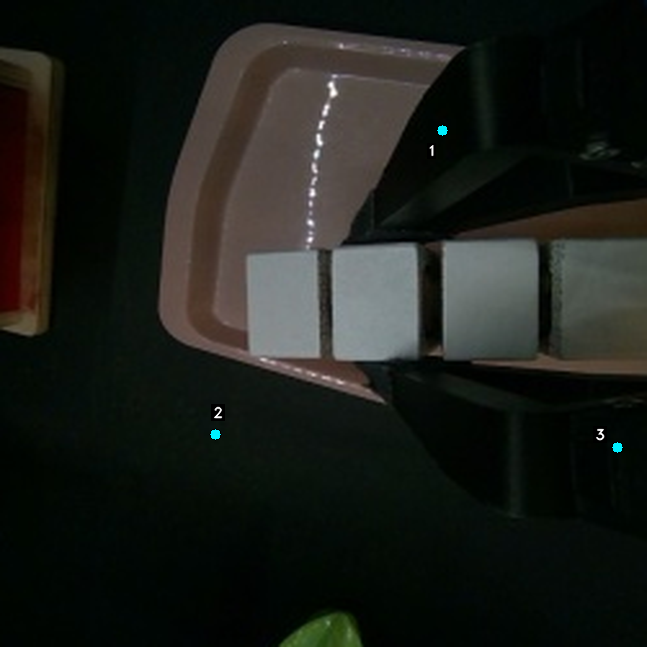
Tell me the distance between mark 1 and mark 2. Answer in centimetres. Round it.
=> 19
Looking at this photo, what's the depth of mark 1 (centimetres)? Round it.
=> 8
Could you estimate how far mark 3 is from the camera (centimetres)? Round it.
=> 7
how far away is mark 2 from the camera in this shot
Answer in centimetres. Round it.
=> 23
